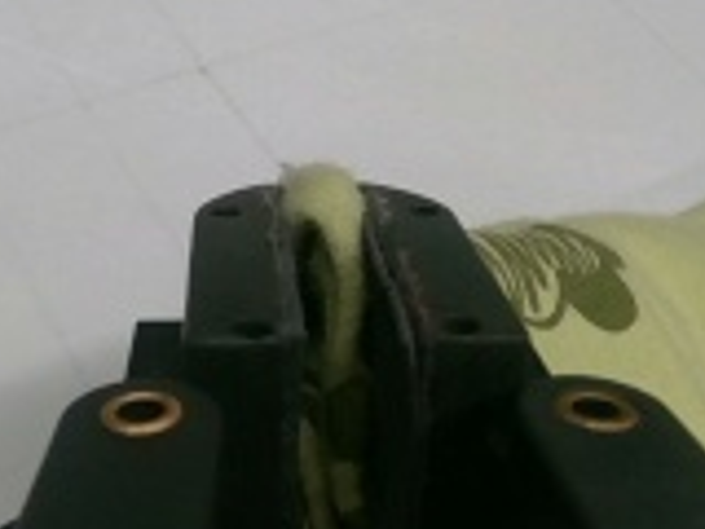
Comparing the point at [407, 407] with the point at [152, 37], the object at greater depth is the point at [152, 37].
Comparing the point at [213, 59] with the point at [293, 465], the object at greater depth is the point at [213, 59].
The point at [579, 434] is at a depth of 8 centimetres.
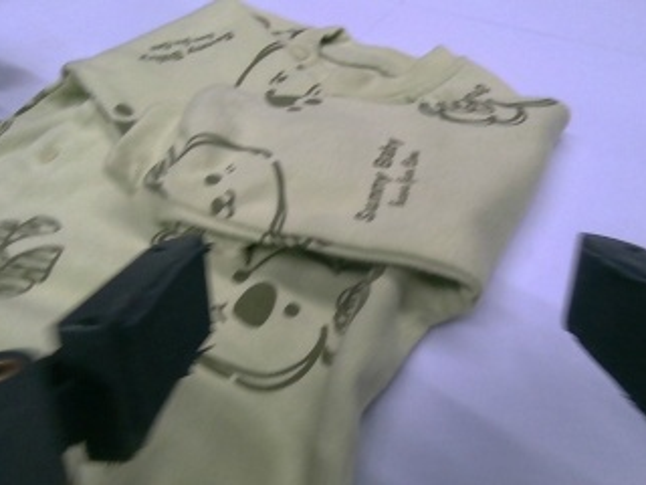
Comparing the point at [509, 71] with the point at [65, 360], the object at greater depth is the point at [509, 71].
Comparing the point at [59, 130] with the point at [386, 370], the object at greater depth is the point at [59, 130].
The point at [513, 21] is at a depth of 26 centimetres.
